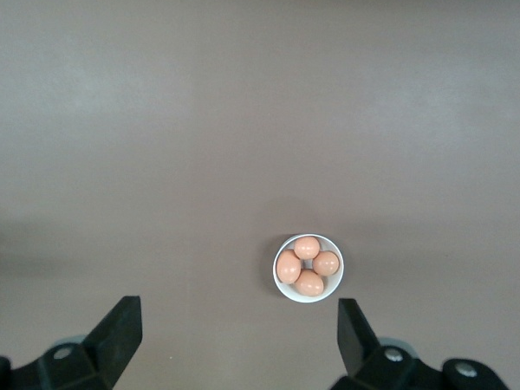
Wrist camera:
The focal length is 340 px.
Input: Looking at the image, does the orange-brown egg seen at (289, 264) sit to the right of the end effector? Write 1 for yes and 0 for no.
Output: 1
Input: Do we move right or left to line up with the bowl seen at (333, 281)? Tell me briefly.
Output: Right!
Input: Would the hand remain short of the orange-brown egg seen at (289, 264) following a 20 inches forward move along its axis? Write 1 for yes and 0 for no.
Output: 0
Input: Still short of the bowl after the jaws advance 7 inches straight ahead? Write 1 for yes and 0 for no.
Output: 1
